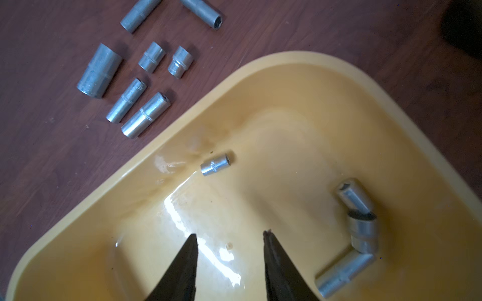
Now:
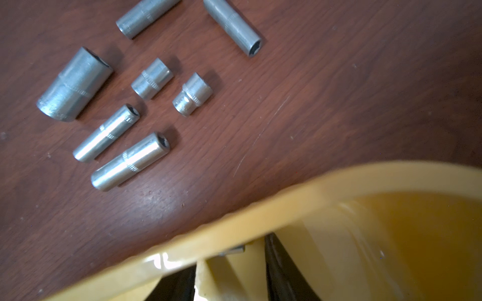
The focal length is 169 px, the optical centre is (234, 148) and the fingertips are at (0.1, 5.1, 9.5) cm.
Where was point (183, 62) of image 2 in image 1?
[170, 43]
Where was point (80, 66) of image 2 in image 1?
[102, 55]
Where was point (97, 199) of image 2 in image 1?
[127, 148]
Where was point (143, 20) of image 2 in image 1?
[138, 17]
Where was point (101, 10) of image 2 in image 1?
[107, 16]
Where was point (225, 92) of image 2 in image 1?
[202, 57]
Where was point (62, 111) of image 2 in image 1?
[94, 90]
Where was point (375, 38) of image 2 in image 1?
[299, 1]
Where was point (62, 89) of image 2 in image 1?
[92, 74]
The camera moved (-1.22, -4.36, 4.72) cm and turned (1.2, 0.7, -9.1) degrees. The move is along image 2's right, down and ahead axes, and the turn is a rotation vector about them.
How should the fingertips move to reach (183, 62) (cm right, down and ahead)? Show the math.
Same point in image 1: (170, 43)
Lens distortion: small, but non-square pixels can throw off triangulation
Estimated depth ≈ 11.1 cm
Right of the camera ≈ -3.4 cm
Down from the camera ≈ -5.2 cm
Offset = (right, down, depth) - fingertips = (-3.4, -5.2, 11.1) - (0.1, 5.1, 9.5) = (-3.5, -10.3, 1.6) cm
Would closing now pinch that exact spot? no
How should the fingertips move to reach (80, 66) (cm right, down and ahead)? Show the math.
Same point in image 1: (102, 55)
Lens distortion: small
With the camera's turn undone = (102, 55) rotated by (-1.2, -0.7, 9.1) degrees = (116, 39)
Shift in x = 116 - 80 = 36 px
Pixels from centre = 116 - 234 = -118 px
Depth = (focal length · move right - pixels from centre · move ahead) / shift = (169 · (-1.22) - (-118) · 4.72) / 36 = (-206.18 - (-556.96)) / 36 = 350.78 / 36 = 9.7 cm
Right of the camera ≈ -8.9 cm
Down from the camera ≈ -4.4 cm
Offset = (right, down, depth) - fingertips = (-8.9, -4.4, 9.7) - (0.1, 5.1, 9.5) = (-9.0, -9.5, 0.2) cm
Would closing now pinch that exact spot? no
